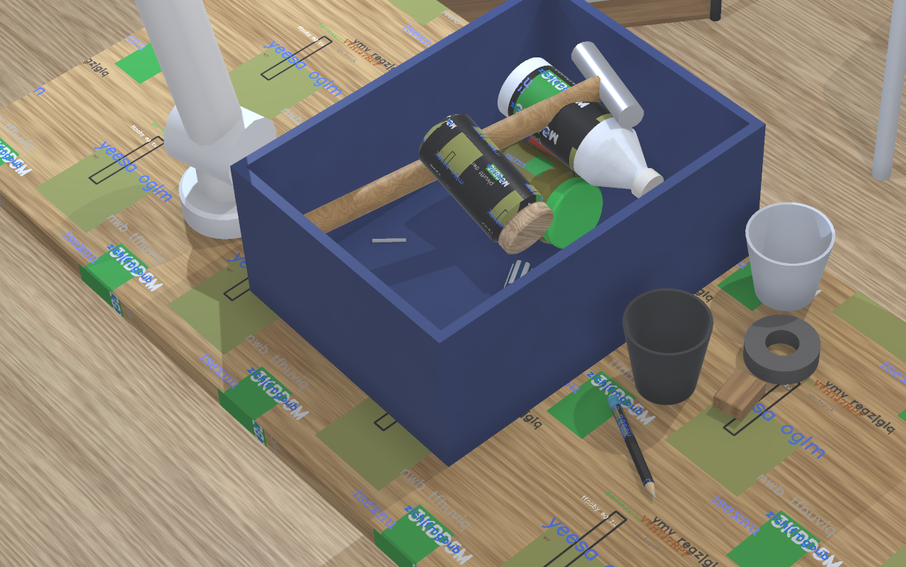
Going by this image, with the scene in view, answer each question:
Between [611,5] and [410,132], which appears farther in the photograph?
[611,5]

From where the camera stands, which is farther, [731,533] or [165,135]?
[165,135]

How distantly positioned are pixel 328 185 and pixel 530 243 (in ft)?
0.745

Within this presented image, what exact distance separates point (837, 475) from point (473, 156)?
1.435ft

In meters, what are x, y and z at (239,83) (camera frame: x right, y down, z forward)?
(-0.230, -0.215, 2.421)

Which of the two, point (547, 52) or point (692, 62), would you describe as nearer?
point (547, 52)

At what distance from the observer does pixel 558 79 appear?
2163mm

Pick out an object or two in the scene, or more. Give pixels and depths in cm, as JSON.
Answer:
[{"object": "block", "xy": [739, 395], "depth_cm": 207.0}]

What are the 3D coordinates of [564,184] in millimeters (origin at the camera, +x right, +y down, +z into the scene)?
(106, -94, 2145)

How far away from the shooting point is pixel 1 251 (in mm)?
3301

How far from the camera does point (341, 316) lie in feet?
6.772

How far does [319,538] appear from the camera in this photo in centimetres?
291.8

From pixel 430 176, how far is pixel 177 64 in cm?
25.9

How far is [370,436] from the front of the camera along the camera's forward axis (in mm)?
2079

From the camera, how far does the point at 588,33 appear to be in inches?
87.94

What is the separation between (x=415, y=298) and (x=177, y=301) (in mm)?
234

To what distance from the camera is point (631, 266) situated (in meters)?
2.072

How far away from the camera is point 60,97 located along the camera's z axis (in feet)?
7.937
